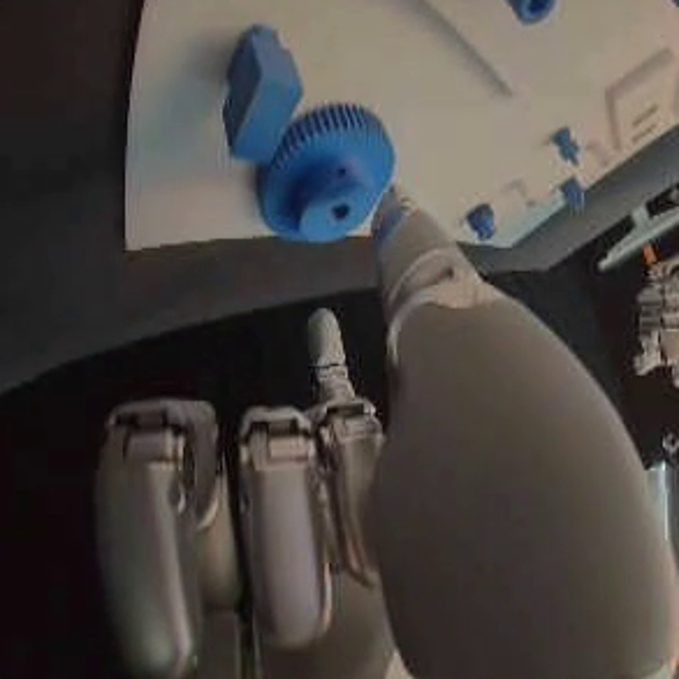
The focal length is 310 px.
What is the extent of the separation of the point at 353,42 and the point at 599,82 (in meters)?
0.151

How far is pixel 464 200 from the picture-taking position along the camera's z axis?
0.208 meters

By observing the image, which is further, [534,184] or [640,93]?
[534,184]

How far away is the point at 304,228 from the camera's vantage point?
0.406 feet

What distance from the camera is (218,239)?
0.491 ft

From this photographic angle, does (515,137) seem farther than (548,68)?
Yes

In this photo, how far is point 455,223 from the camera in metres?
0.237

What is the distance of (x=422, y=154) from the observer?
150mm

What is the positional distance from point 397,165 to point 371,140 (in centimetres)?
4.4

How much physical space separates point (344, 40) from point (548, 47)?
0.092m

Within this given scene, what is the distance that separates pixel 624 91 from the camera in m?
0.116

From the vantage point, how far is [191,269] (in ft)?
0.528

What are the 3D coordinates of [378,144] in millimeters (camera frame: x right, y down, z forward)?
(13, -62, 116)

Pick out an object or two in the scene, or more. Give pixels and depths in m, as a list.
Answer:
- gear (325, 168): 0.113 m
- blue block (258, 84): 0.063 m

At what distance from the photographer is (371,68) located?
0.096m

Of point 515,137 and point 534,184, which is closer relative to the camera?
point 515,137

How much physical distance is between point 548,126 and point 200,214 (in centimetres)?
19.6

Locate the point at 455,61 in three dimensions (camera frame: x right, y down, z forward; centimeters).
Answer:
(4.0, -8.9, 10.0)
